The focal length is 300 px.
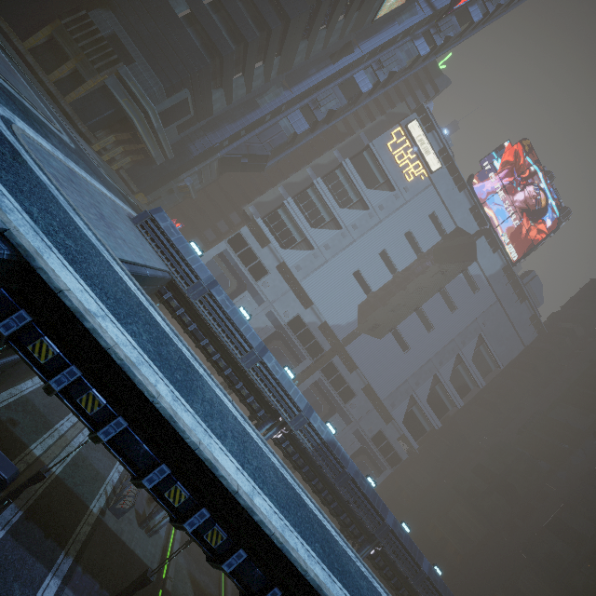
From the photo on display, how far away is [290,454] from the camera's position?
22.9m

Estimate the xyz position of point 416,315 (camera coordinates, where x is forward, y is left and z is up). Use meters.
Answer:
(53.47, -21.30, -3.09)

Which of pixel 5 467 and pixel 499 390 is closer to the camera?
pixel 5 467

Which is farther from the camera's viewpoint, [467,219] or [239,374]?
[467,219]

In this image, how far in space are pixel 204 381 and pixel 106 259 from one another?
460 cm

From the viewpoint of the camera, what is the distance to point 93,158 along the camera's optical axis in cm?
2303

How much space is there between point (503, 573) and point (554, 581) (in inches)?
266

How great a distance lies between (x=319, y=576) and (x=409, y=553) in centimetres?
2499

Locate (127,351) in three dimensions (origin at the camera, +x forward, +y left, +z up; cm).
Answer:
(586, 336, -105)

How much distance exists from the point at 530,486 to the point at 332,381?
33143 millimetres

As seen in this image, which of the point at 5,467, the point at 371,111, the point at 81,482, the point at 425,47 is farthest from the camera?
the point at 371,111

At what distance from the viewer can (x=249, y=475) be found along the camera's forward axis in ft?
23.7

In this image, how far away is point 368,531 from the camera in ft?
79.5

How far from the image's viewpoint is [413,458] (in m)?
62.2

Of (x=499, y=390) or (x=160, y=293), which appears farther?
(x=499, y=390)

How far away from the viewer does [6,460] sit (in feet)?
33.4

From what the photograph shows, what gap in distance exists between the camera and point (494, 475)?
47500 millimetres

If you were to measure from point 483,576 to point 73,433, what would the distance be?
5370 centimetres

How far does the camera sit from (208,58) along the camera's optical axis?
93.2 feet

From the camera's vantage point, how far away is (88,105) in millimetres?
25359

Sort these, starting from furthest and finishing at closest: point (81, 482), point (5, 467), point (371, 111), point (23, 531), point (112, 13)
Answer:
1. point (371, 111)
2. point (112, 13)
3. point (81, 482)
4. point (23, 531)
5. point (5, 467)

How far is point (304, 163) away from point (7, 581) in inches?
2567

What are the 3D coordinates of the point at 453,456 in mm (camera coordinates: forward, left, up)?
(56500, -29398, -30104)
